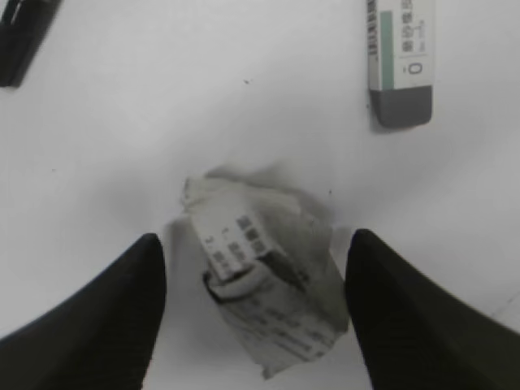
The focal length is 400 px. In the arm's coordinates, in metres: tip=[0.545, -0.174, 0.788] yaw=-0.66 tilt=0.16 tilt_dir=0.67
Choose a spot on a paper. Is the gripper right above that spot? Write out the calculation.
Paper: pixel (264, 280)
Spot straight below the gripper: (257, 263)
Gap right in the picture ≈ 0.001 m
Gap up in the picture ≈ 0.002 m
Picture right, in the arm's axes = (cos(yaw), sin(yaw)) = (cos(-0.66), sin(-0.66)) = (0.790, -0.613)
Picture up, in the arm's axes = (-sin(yaw), cos(yaw)) = (0.613, 0.790)
Move = gap right × picture right + gap up × picture up = 0.001 × (0.790, -0.613) + 0.002 × (0.613, 0.790) = (0.002, 0.001) m
New position = tip + move = (0.545, -0.174) + (0.002, 0.001) = (0.547, -0.173) m
Length of the move = √(0.002² + 0.001²) = 0.002 m
Lined up (within 0.02 m)? 0.002 < 0.02, so yes
